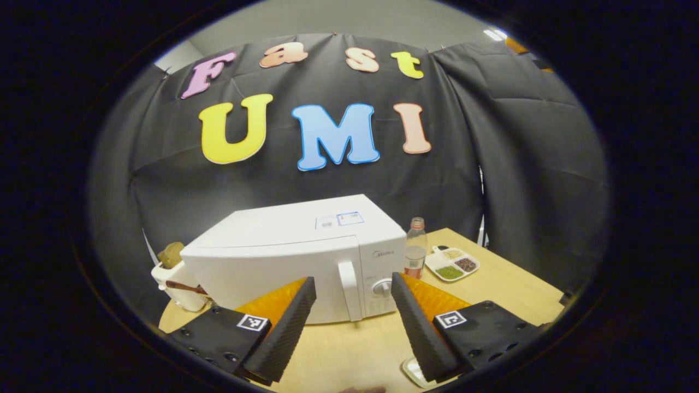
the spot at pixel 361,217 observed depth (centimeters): 33.7
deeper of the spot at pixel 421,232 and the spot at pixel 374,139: spot at pixel 374,139
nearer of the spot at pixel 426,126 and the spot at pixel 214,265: spot at pixel 214,265
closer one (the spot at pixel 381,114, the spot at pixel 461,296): spot at pixel 461,296
